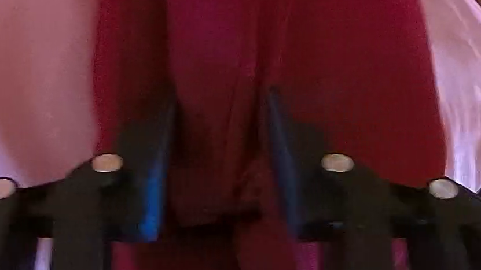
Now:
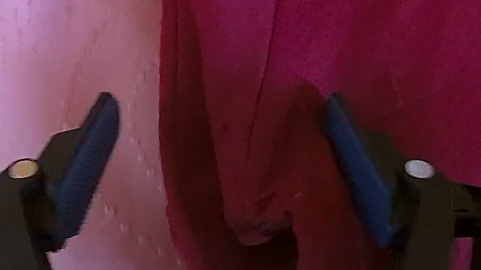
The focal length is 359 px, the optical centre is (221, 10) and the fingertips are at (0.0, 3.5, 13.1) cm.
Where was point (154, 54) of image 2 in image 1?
[85, 25]
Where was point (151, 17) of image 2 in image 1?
out of view
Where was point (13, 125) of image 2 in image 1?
out of view
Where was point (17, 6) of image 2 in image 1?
out of view
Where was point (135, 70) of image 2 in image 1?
[62, 40]
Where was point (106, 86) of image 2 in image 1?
[30, 53]
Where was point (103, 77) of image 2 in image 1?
[29, 42]
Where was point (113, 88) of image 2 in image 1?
[36, 56]
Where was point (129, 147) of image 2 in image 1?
[45, 122]
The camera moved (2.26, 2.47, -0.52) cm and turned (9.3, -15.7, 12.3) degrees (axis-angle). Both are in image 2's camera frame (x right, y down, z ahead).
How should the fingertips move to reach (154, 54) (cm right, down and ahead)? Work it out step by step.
Match in image 1: (85, 25)
Lens distortion: too large to triangulate
Estimated depth ≈ 21.6 cm
Right of the camera = (x − centre x) × depth / focal length = (154 − 221) × 21.6 / 359 = -4.0 cm
Down from the camera = (y − centre y) × depth / focal length = (54 − 10) × 21.6 / 359 = 2.6 cm
Offset = (right, down, depth) − fingertips = (-4.0, 2.6, 21.6) − (0.0, 3.5, 13.1) = (-4.0, -0.9, 8.5) cm
If I closed now, would that point be between the fingertips? no
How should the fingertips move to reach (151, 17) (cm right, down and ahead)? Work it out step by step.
Match in image 1: out of view, so can't triangulate
Estimated depth ≈ 23.3 cm
Right of the camera = (x − centre x) × depth / focal length = (151 − 221) × 23.3 / 359 = -4.5 cm
Down from the camera = (y − centre y) × depth / focal length = (17 − 10) × 23.3 / 359 = 0.5 cm
Offset = (right, down, depth) − fingertips = (-4.5, 0.5, 23.3) − (0.0, 3.5, 13.1) = (-4.5, -3.0, 10.2) cm
If I closed now, would that point be between the fingertips? no
